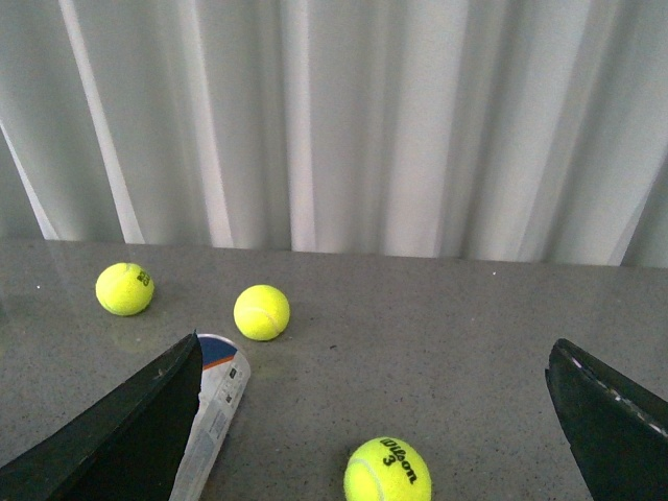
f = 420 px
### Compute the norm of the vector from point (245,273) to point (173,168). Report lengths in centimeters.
approximately 21.6 cm

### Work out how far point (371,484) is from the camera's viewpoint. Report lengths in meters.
approximately 0.296 m

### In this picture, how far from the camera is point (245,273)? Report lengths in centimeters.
approximately 64.7 cm

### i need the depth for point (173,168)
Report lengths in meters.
approximately 0.681 m

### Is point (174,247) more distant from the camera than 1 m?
no

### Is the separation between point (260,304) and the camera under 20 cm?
no

